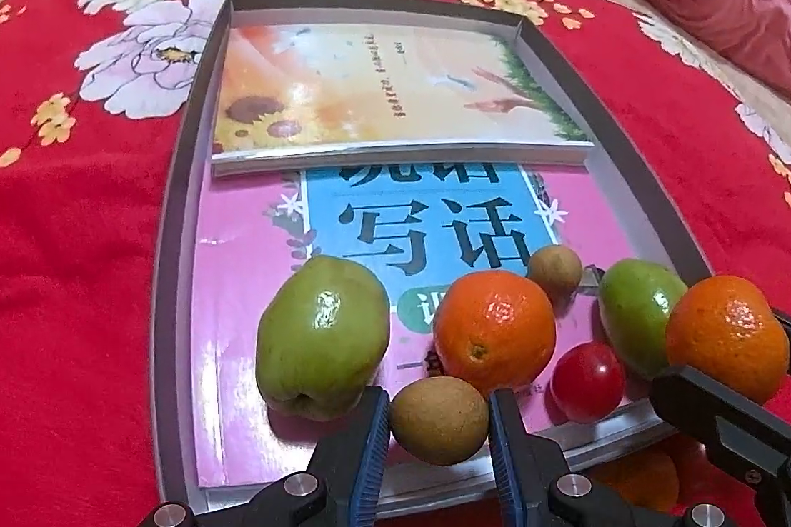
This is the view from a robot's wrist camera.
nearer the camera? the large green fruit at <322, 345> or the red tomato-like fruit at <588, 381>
Weighing the large green fruit at <322, 345> against the red tomato-like fruit at <588, 381> for camera distance, the nearer is the large green fruit.
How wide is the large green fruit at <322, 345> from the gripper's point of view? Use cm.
The large green fruit at <322, 345> has a width of 3.7 centimeters.
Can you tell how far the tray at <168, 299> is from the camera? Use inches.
In this image, the depth of the tray at <168, 299> is roughly 4.9 inches.
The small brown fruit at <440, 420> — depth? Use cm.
The camera is separated from the small brown fruit at <440, 420> by 10.8 centimeters.
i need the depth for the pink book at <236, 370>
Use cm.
The range from the camera to the pink book at <236, 370> is 13.8 centimeters.
